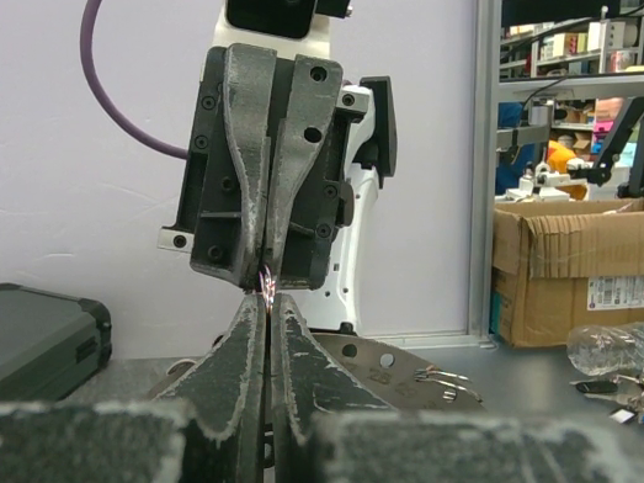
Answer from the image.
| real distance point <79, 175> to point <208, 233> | 0.651 metres |
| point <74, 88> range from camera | 0.754 metres |
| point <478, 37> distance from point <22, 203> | 0.721 metres |
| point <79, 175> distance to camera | 0.786 metres |
